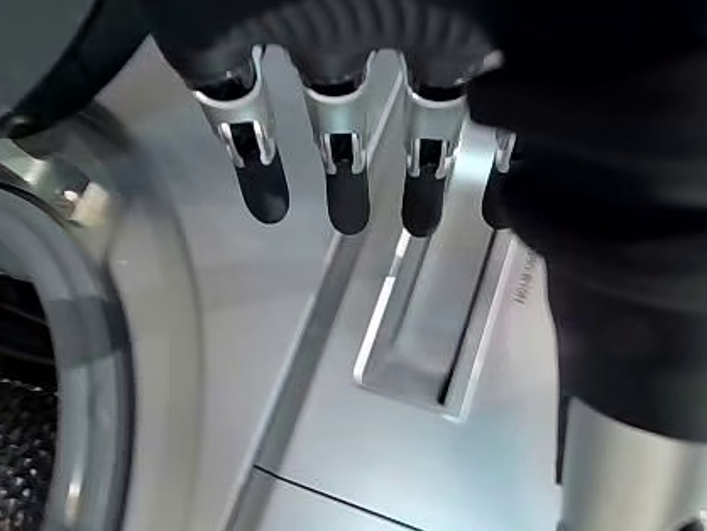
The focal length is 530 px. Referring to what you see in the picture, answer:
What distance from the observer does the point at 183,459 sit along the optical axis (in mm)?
205

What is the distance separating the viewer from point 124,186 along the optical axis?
0.277 metres

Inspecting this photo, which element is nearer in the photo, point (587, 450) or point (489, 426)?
point (587, 450)

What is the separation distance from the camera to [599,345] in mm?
63

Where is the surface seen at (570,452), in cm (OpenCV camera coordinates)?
(3.3, 2.8, 7.4)

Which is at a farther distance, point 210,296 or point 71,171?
point 71,171

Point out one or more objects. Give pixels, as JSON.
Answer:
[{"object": "silver front-load washer", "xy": [420, 467]}, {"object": "detergent drawer handle", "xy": [427, 323]}]

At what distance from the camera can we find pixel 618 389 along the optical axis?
63 mm

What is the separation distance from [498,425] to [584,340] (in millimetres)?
120

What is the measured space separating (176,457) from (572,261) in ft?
0.621

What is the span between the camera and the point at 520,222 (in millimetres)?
67

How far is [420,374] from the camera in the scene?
0.191 meters

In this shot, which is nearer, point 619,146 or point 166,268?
point 619,146

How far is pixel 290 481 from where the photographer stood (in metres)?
0.189

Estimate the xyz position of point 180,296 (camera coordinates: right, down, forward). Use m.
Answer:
(-0.074, 0.015, 0.239)

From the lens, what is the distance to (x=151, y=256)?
25.4cm

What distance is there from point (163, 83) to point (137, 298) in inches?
4.60

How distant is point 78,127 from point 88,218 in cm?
5.8
